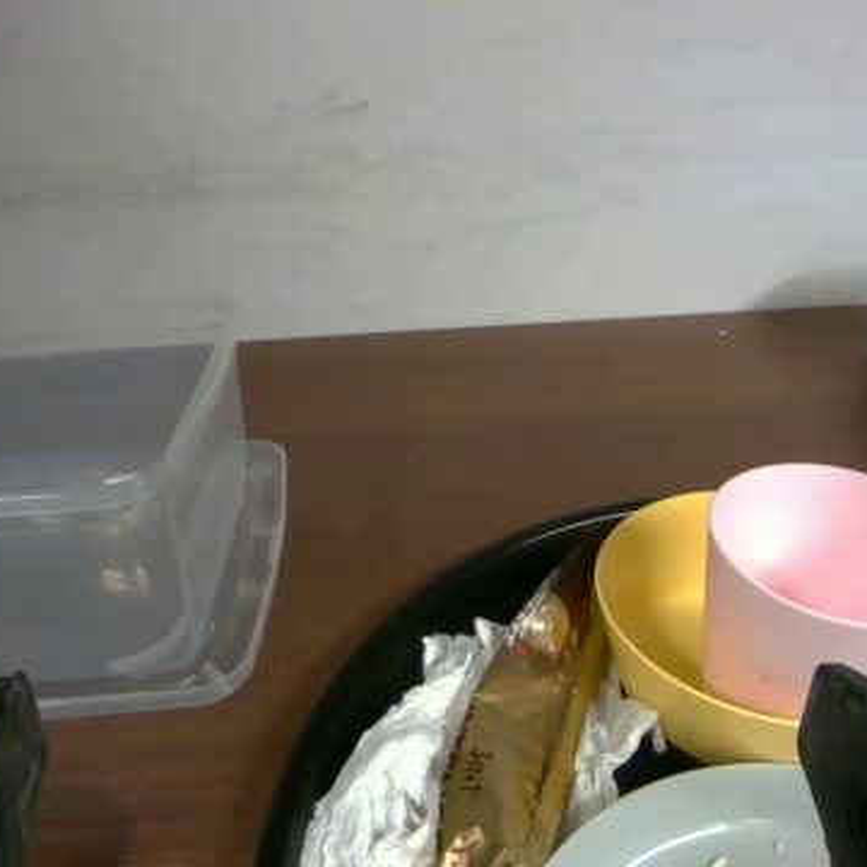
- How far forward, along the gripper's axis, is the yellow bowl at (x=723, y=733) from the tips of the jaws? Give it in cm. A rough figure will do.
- About 11 cm
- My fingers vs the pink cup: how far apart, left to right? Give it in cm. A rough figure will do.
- Right: 15 cm
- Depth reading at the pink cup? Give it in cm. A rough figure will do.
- About 28 cm
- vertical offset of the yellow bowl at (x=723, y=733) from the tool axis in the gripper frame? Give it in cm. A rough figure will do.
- Down: 12 cm
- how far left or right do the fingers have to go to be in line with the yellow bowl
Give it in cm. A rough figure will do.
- Right: 9 cm
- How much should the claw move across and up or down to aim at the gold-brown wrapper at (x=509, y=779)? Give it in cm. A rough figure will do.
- Right: 3 cm, then down: 13 cm
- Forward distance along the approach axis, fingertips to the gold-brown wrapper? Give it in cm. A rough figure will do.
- About 10 cm
